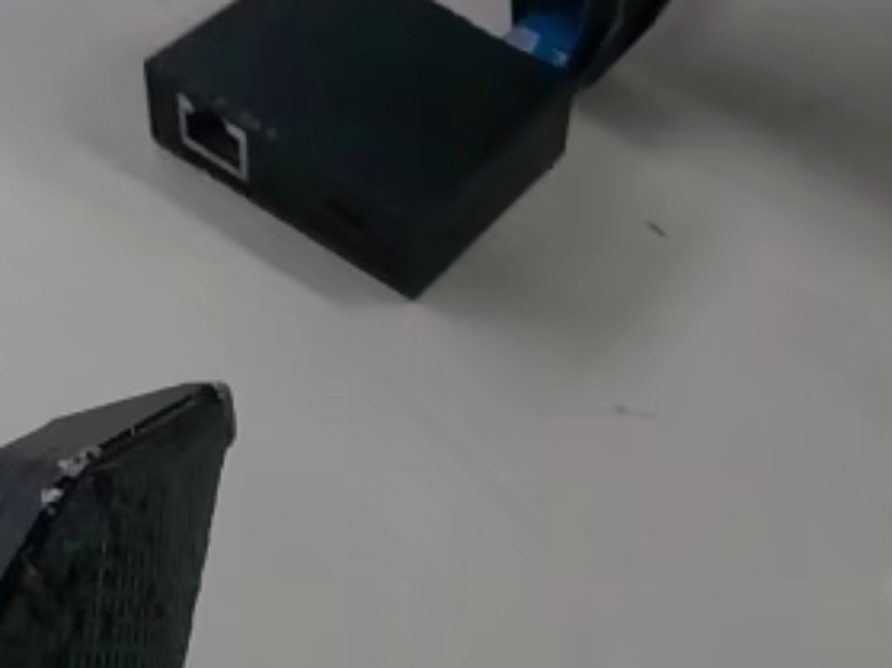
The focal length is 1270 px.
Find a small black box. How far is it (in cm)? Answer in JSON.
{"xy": [372, 116], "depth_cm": 19.7}
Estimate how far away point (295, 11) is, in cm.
21.0
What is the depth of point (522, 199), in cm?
21.0
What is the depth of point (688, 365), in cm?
19.3
